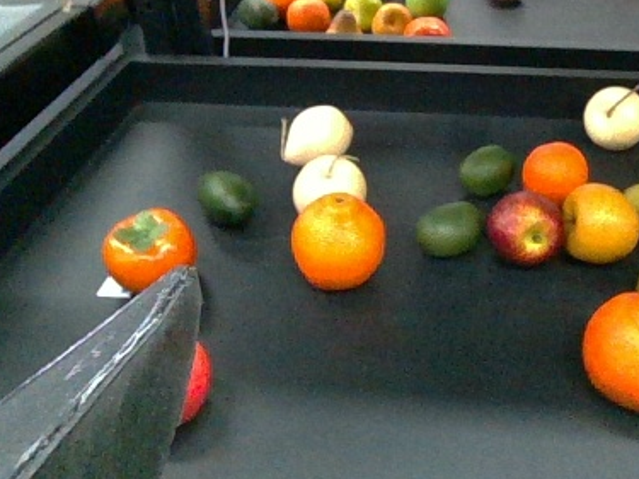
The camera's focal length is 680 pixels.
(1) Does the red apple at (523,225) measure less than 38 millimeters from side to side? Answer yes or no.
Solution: no
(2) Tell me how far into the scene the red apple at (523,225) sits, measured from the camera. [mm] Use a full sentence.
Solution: The red apple at (523,225) has a depth from the camera of 711 millimeters.
